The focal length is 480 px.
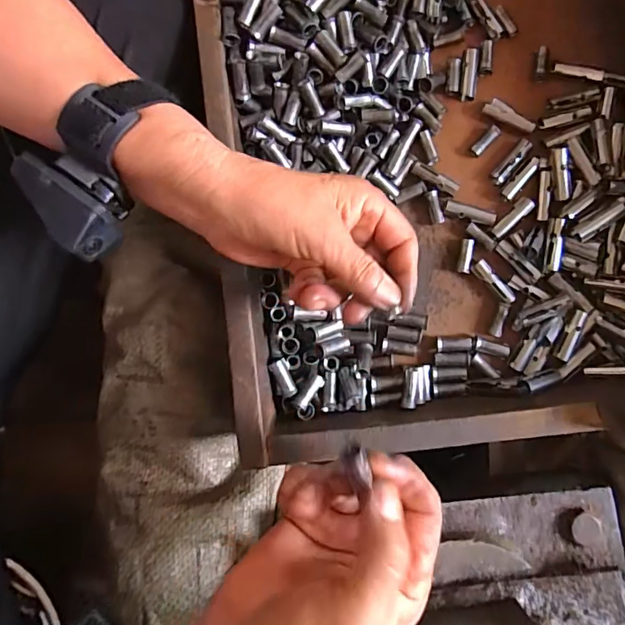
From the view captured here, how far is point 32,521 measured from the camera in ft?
1.96

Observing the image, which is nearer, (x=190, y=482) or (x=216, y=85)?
(x=216, y=85)

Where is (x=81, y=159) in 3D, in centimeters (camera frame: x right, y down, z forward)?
(-12.6, -8.7, 27.5)

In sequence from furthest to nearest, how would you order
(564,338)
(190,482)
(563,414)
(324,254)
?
(190,482), (564,338), (563,414), (324,254)

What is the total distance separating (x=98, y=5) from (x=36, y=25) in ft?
0.19

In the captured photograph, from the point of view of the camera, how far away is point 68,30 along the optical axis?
258mm

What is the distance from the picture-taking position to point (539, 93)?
1.067 ft

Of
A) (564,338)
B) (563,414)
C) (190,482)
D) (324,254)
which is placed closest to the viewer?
(324,254)

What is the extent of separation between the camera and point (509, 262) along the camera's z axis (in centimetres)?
33.0

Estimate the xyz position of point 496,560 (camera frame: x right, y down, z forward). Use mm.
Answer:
(112, 145, 300)

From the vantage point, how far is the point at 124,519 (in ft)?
1.15

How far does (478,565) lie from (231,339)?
0.20m

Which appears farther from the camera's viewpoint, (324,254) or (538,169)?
(538,169)

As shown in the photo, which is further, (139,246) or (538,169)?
(139,246)

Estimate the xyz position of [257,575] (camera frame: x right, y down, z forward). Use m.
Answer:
(-0.023, 0.120, 0.252)

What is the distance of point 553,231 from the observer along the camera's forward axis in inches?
12.38

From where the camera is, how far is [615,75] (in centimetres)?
31.0

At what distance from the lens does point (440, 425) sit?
30.2 cm

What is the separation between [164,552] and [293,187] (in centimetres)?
24.6

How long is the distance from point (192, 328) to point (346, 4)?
25.1 cm

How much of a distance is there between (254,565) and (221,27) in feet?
1.03

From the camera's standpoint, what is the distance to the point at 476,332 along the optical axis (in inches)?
13.57

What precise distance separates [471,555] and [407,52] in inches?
13.02
